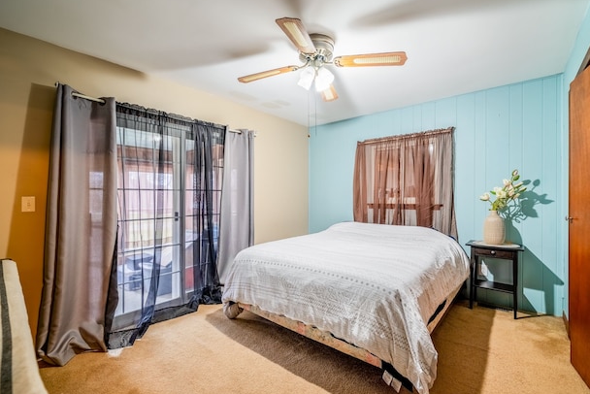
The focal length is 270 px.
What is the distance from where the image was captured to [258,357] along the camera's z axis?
2.01 m

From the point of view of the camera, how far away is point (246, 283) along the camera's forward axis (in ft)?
7.72

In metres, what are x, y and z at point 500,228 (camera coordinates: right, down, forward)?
(2.12, 0.33, 2.77)

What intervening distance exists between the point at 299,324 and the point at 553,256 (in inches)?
106

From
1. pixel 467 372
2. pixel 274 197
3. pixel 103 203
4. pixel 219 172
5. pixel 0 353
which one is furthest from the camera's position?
pixel 274 197

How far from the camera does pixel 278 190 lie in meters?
4.11

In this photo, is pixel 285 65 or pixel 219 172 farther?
pixel 219 172

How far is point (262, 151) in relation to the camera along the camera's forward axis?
388cm

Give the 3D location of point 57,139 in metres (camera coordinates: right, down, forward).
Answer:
(-1.80, -0.44, 2.04)

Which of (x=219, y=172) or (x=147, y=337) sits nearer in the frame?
(x=147, y=337)

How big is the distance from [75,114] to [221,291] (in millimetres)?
2222

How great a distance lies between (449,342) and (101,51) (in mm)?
3803

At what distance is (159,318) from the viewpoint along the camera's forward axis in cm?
263

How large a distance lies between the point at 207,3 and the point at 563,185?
11.3 feet

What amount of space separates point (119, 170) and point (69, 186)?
0.42 metres

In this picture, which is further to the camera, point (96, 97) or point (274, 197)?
point (274, 197)

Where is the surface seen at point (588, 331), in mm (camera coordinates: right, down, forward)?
(1803, 826, 1635)

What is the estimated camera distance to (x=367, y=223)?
3710 millimetres

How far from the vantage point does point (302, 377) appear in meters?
1.79

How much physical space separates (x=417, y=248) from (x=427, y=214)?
3.35 feet

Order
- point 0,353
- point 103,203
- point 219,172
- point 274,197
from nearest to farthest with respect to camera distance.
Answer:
point 0,353 < point 103,203 < point 219,172 < point 274,197

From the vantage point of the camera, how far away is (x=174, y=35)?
208cm

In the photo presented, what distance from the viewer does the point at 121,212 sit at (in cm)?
243
